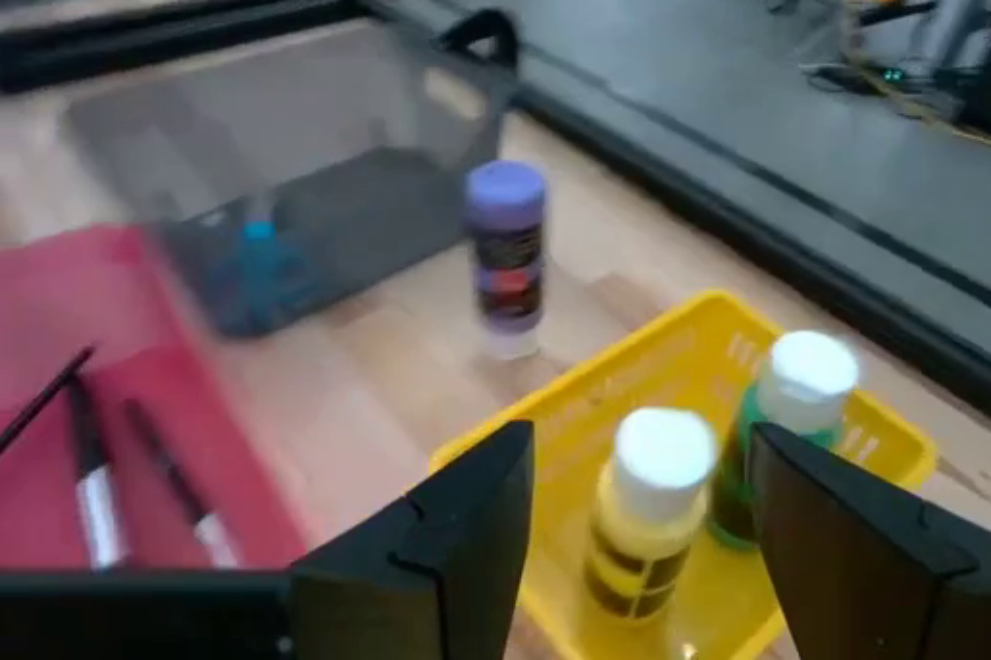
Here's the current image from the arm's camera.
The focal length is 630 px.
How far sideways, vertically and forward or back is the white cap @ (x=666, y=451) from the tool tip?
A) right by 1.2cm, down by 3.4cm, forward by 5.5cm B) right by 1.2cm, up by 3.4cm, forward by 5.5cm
A) right by 1.2cm, down by 3.4cm, forward by 5.5cm
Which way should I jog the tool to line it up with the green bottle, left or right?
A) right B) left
A) right
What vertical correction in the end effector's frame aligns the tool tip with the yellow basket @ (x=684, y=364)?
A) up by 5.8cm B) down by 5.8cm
B) down by 5.8cm
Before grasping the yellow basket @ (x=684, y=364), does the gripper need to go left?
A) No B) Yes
A) No
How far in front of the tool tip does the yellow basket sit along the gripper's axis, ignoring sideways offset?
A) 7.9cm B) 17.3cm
B) 17.3cm
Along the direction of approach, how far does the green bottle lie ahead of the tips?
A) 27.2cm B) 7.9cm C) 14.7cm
B) 7.9cm
